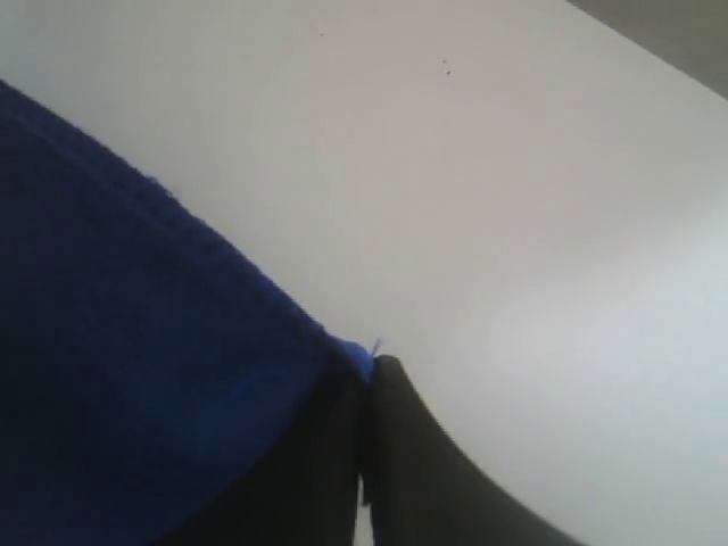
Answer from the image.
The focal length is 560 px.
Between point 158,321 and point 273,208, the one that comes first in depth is point 158,321.
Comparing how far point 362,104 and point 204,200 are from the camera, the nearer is point 204,200.
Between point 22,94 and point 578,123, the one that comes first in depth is point 22,94.
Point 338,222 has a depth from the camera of 22.7 cm.
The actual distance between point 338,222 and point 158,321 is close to 7.9 cm.
